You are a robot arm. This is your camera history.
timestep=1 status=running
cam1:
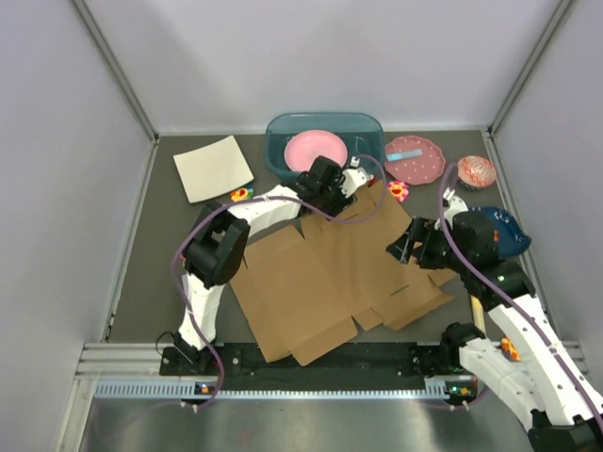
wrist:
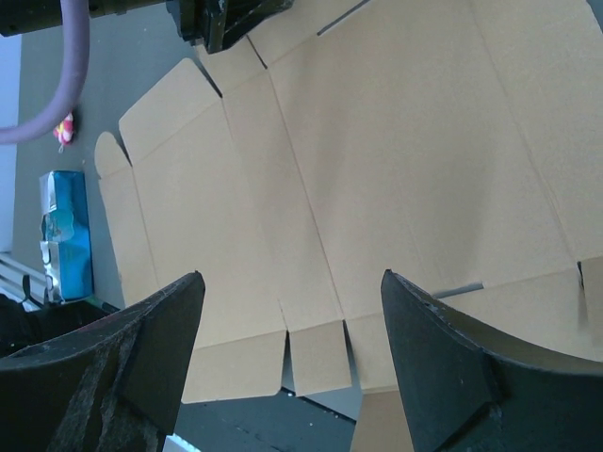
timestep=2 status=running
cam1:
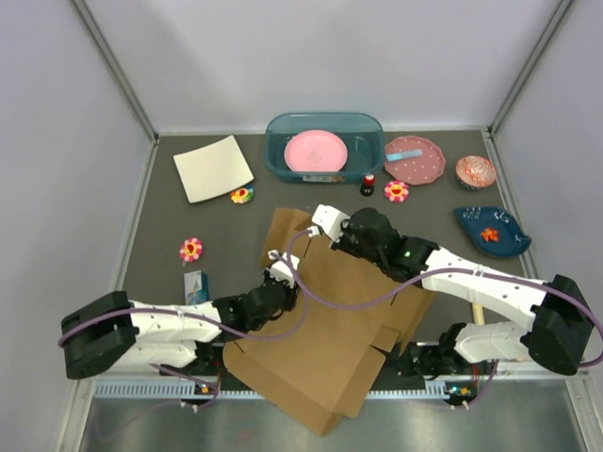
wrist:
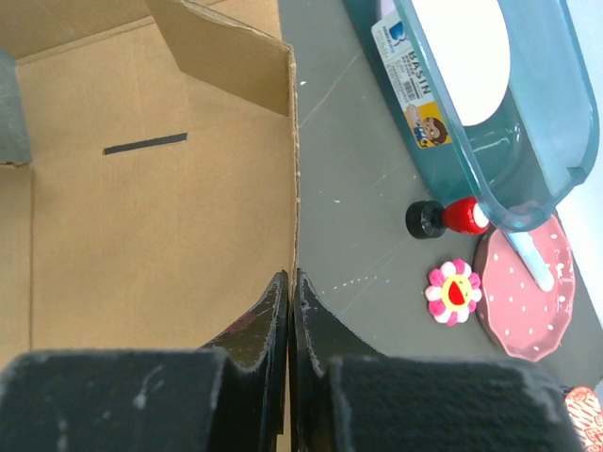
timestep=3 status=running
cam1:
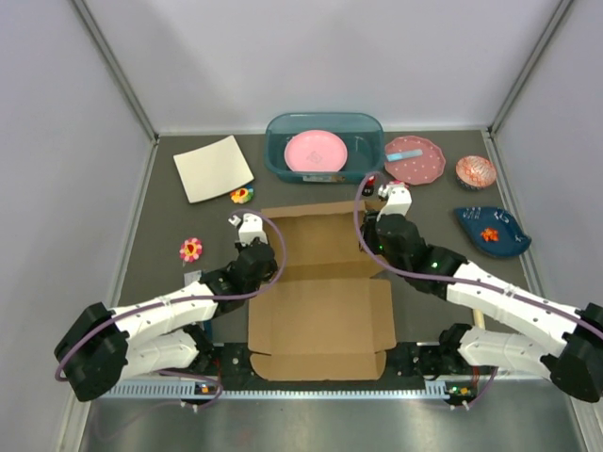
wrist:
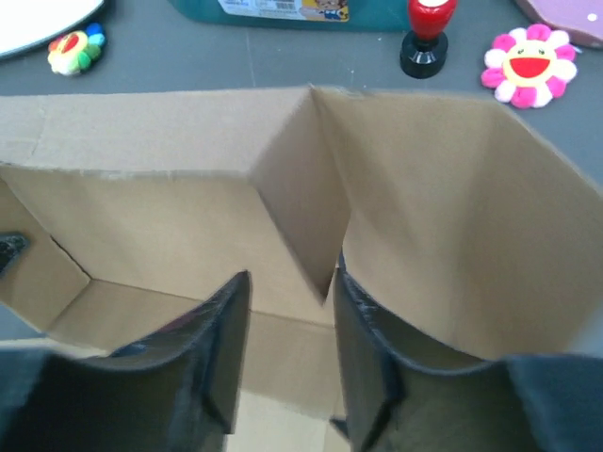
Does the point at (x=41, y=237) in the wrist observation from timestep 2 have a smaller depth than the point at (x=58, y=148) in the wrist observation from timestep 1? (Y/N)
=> Y
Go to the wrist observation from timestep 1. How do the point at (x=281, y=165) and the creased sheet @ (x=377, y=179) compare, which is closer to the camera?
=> creased sheet @ (x=377, y=179)
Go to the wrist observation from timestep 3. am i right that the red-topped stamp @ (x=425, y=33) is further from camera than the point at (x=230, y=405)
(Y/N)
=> Y
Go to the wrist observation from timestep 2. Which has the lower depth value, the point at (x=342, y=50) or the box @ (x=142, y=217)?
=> box @ (x=142, y=217)
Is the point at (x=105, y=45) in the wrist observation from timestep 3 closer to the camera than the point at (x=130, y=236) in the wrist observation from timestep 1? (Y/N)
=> Y
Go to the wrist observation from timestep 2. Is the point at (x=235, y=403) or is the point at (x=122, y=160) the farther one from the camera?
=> point at (x=122, y=160)
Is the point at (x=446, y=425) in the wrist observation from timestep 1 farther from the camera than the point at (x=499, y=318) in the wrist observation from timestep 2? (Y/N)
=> N
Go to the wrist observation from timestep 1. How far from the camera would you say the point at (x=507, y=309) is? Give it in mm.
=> 266
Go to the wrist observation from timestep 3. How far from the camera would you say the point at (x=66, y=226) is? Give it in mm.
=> 279
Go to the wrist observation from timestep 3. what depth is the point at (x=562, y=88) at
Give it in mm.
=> 300
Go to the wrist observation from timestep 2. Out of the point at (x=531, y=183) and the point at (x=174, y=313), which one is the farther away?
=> point at (x=531, y=183)
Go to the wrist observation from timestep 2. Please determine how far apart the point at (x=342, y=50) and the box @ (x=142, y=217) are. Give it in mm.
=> 261
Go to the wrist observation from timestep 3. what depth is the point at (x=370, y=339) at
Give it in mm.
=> 83
